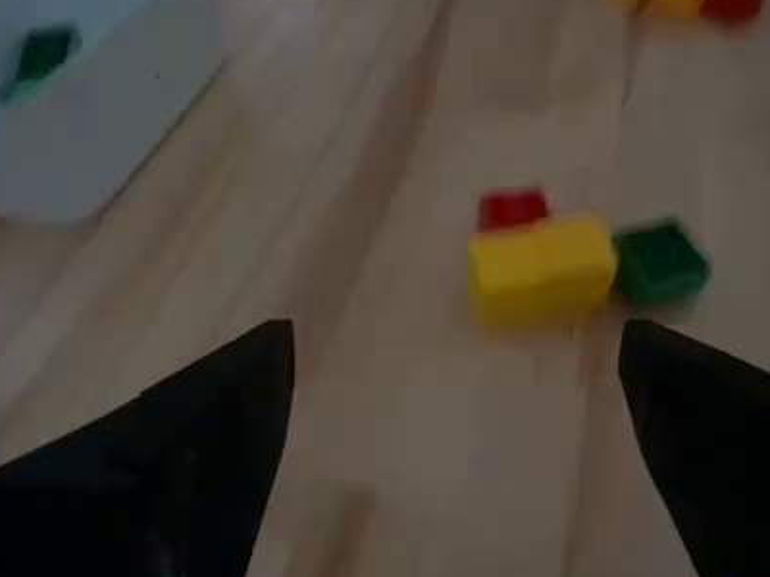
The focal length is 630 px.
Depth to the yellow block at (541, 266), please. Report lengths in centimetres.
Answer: 26.6 centimetres
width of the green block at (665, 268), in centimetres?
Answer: 3.6 centimetres
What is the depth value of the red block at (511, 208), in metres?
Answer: 0.302 metres
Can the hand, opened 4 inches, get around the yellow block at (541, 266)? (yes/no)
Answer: yes
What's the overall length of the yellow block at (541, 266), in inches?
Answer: 2.5 inches
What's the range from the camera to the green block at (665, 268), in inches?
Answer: 10.7 inches
